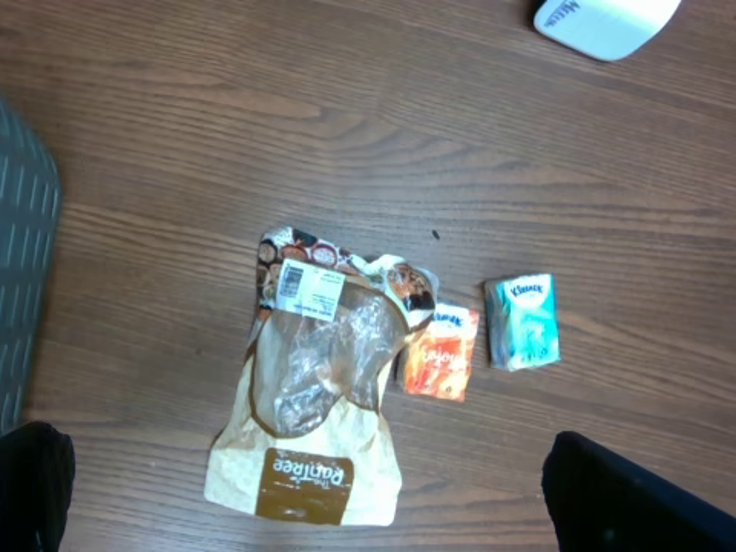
The physical width of the white barcode label comes out to 1.8 inches.
The distance of the white barcode label at [310, 284] from the tan bread bag at [304, 465] is about 5.4 inches.
